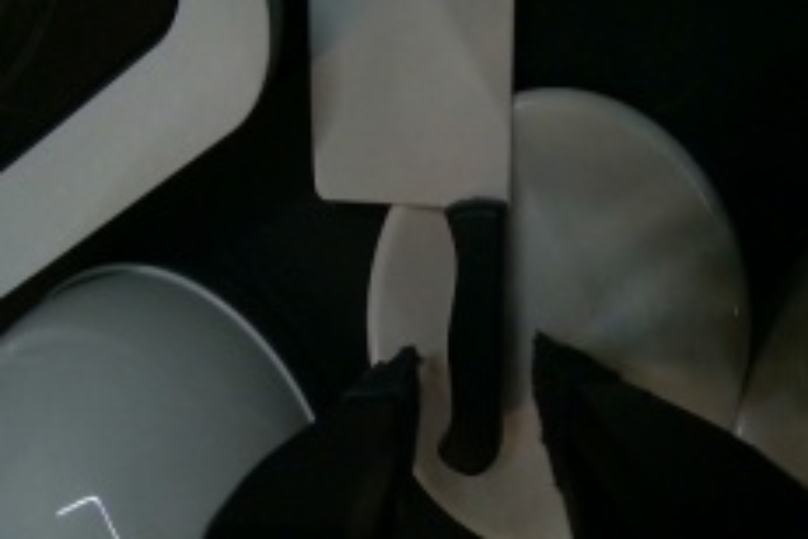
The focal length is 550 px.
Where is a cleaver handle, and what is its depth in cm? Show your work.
Location: (480, 295)
Endpoints: (449, 336), (501, 338)
Apparent size = √((501 - 449)² + (338 - 336)²) = 52 px
True size ≈ 1.4 cm
Depth = focal length · true size / apparent size = 550 · 1.4 / 52 = 14.8 cm
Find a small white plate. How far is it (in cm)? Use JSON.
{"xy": [648, 243], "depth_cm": 14.3}
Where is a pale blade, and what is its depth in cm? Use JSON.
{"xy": [407, 33], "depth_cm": 14.4}
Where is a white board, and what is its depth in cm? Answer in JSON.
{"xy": [225, 40], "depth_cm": 12.2}
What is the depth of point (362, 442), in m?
0.095
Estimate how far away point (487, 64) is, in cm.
14.2
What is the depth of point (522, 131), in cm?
14.3
